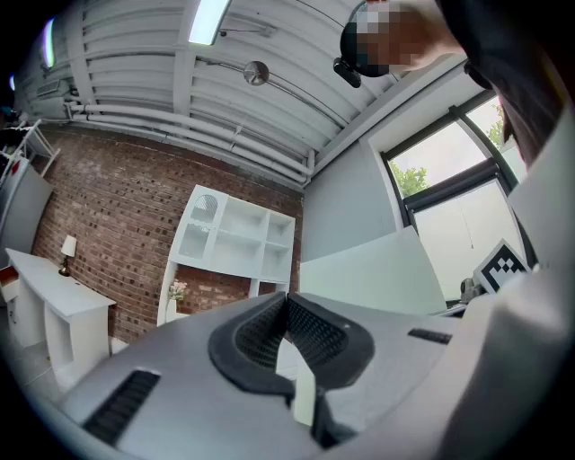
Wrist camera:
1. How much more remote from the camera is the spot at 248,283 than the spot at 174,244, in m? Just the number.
0.5
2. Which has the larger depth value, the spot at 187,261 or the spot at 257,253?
spot at 257,253
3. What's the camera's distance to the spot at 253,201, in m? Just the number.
1.7
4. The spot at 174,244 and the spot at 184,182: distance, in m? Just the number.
0.8
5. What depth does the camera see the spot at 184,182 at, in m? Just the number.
1.3
